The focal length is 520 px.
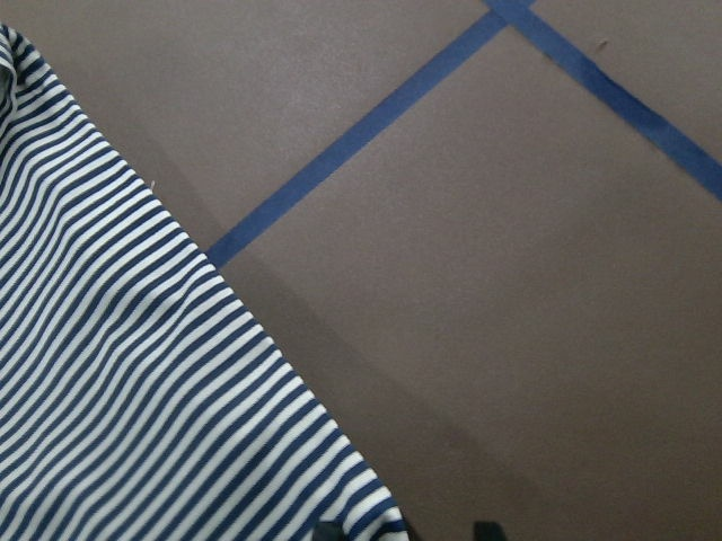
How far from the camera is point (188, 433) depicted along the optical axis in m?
0.178

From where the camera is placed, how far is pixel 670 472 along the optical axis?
16.2cm

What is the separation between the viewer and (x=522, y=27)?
0.211m

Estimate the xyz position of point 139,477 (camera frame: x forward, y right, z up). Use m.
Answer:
(0.180, -0.077, -0.072)

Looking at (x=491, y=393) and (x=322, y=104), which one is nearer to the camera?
(x=491, y=393)

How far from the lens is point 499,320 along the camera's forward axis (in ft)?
0.598

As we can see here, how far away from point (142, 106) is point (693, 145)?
22.5cm

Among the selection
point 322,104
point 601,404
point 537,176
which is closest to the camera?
point 601,404

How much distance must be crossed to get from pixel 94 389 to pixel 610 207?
200 mm

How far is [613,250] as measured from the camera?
0.593 feet

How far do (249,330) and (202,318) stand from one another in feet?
0.061

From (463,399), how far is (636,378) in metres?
0.057

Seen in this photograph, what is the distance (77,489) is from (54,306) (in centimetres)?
7.0

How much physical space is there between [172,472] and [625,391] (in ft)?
0.504

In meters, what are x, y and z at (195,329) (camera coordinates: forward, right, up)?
(0.188, -0.060, -0.022)

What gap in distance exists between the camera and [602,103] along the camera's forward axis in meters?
0.196

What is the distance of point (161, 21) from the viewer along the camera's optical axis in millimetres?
245

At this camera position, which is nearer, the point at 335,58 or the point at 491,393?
the point at 491,393

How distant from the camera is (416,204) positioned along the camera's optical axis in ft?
0.653

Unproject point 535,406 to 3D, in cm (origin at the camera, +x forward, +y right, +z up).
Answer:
(17.3, 5.7, -4.6)

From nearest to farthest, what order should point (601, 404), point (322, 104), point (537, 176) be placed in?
1. point (601, 404)
2. point (537, 176)
3. point (322, 104)

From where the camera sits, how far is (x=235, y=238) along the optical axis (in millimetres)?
210
